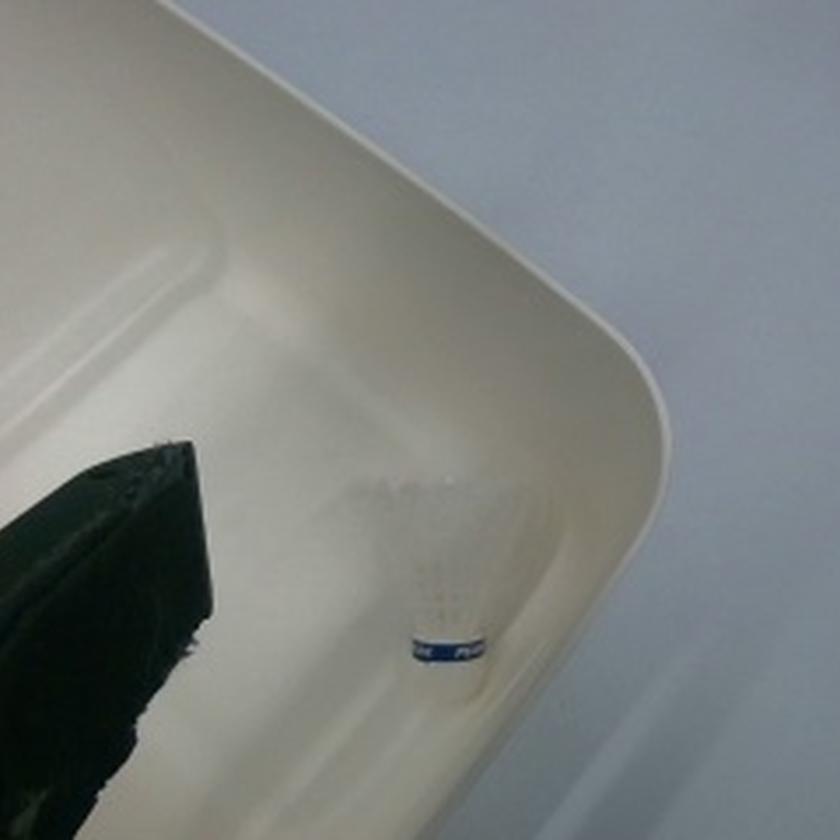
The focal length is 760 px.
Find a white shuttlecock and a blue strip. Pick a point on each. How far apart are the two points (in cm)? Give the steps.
White shuttlecock: pixel (456, 523), depth ≈ 30.1 cm
Blue strip: pixel (432, 652), depth ≈ 28.4 cm
Gap across the image ≈ 4.7 cm
Depth gap = 30.1 - 28.4 = 1.7 cm
Distance = √(gap across the image² + depth gap²) = √(4.7² + 1.7²) = 5.0 cm
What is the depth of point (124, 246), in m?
0.321
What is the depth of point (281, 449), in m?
0.310
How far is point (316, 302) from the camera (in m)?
0.314
